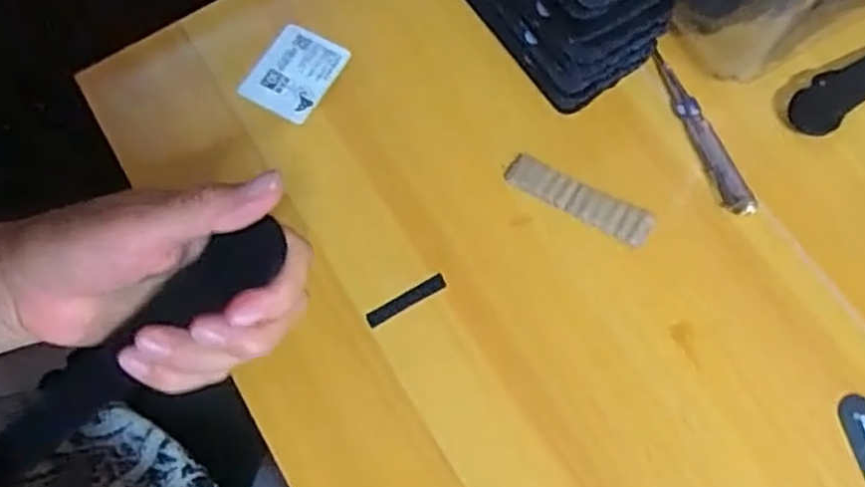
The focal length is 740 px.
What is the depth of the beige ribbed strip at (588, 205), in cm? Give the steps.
Opposite edges: (507, 166), (649, 234)
Physical size ≈ 9.0 cm
Apparent size = √((649 - 507)² + (234 - 166)²) = 157 px
Depth = focal length × physical size / apparent size = 740 × 9.0 / 157 = 42.4 cm
